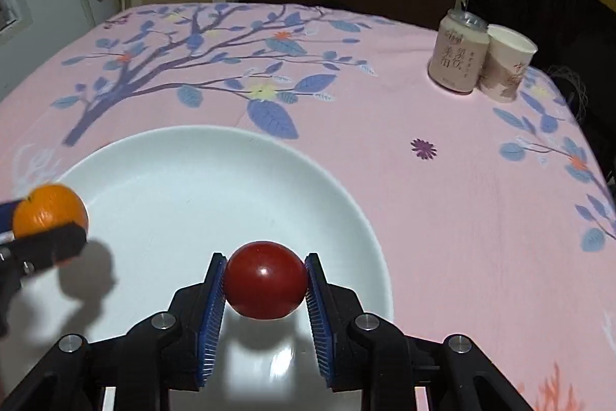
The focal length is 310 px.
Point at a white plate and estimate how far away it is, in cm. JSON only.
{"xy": [169, 198], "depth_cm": 22.7}
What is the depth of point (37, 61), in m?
1.027
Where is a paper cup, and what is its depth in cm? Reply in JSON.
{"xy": [512, 51], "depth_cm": 25.5}
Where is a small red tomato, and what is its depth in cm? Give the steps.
Pixel: (265, 278)
Opposite edges: (265, 241), (265, 319)
Size in the image = 319 − 241 = 78 px
Physical size ≈ 2.8 cm
Distance = focal length × physical size ÷ size in the image = 310 × 2.8 ÷ 78 = 11.1 cm
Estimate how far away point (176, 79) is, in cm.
34.8
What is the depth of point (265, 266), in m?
0.104
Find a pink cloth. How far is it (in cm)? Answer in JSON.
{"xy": [486, 202], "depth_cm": 22.0}
